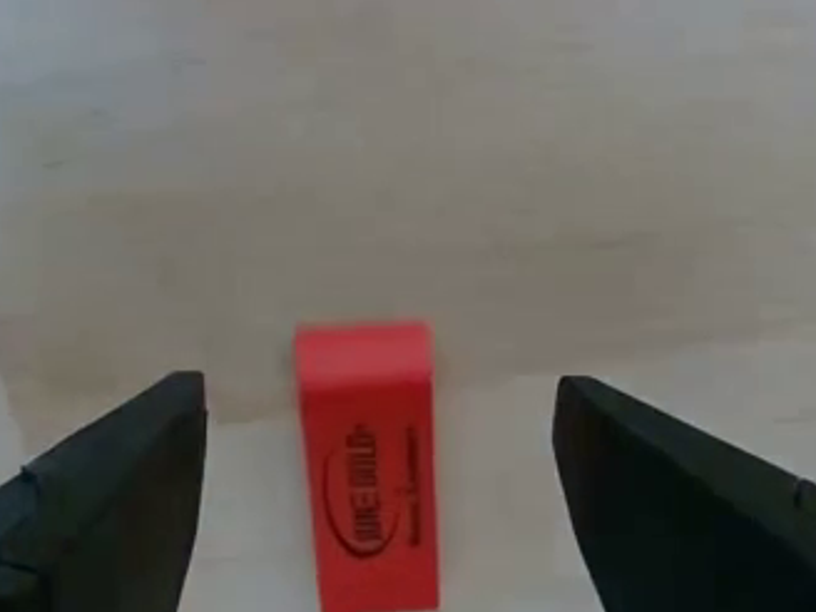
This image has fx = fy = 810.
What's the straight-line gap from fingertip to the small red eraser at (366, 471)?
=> About 2.6 centimetres.
